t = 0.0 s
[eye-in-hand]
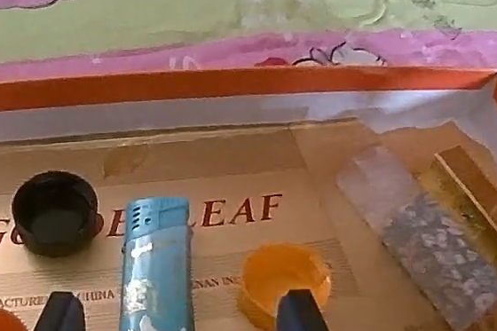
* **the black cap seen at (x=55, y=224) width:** 0.030 metres
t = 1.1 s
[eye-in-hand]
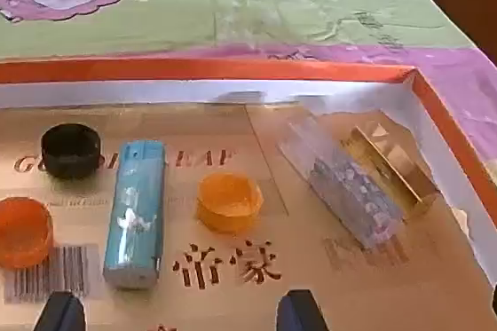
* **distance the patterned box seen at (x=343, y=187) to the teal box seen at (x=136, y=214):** 0.102 metres
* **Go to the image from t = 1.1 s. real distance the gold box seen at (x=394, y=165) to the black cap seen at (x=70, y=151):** 0.170 metres
